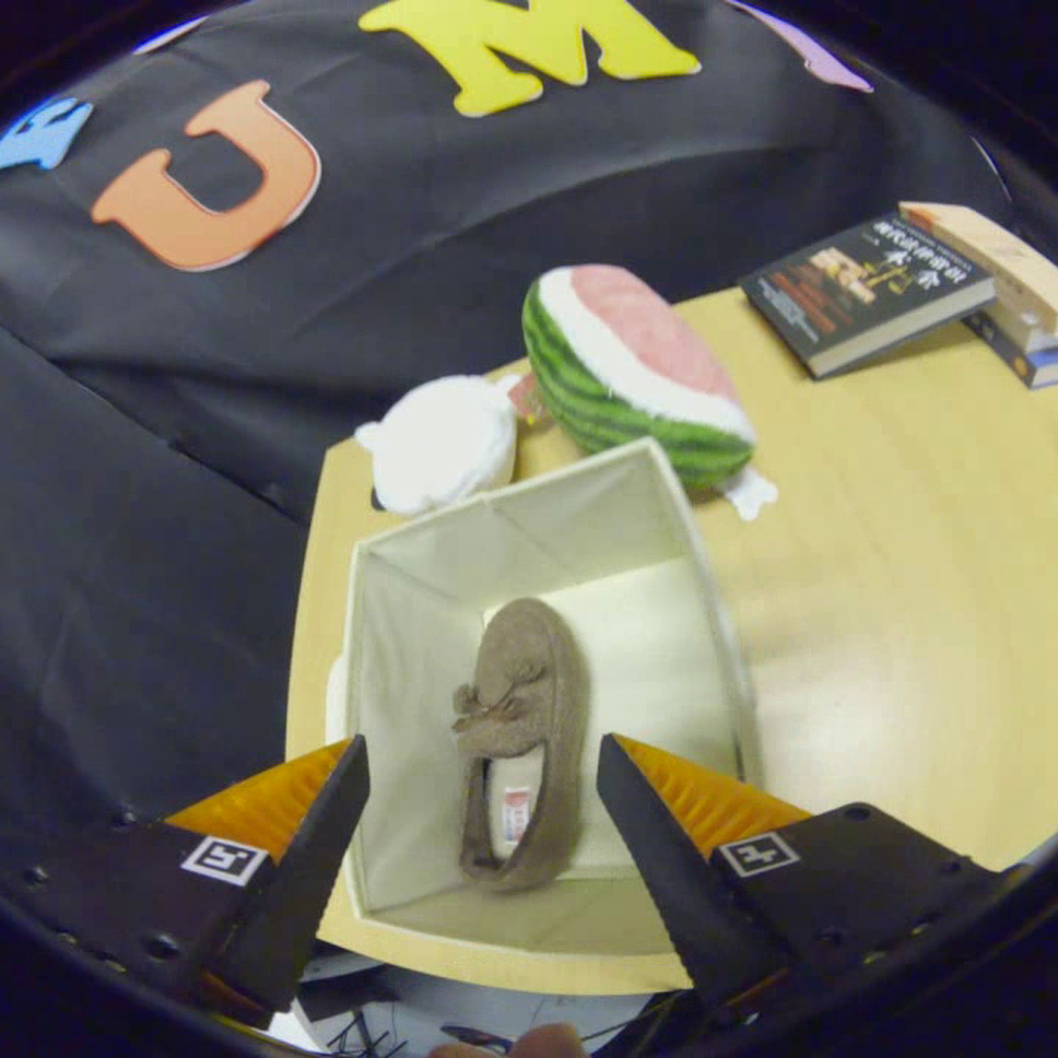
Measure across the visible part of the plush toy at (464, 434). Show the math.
Actual size ≈ 14.6 cm
Edges: (373, 466), (516, 416)
Size in the image = √((516 − 373)² + (466 − 416)²) = 151 px
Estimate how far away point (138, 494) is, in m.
0.674
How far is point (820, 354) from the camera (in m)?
0.325
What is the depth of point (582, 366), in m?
0.336
